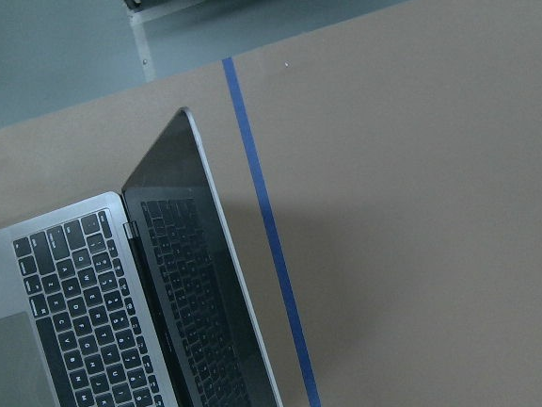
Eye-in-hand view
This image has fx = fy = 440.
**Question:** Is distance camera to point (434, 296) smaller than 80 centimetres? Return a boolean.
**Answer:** True

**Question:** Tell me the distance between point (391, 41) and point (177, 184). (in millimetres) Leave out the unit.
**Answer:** 240

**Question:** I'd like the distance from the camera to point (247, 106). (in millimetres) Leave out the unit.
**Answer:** 414

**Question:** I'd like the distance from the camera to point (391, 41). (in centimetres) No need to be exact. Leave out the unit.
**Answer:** 39

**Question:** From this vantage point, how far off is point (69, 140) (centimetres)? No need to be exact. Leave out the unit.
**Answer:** 44

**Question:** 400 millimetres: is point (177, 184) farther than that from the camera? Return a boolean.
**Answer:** False

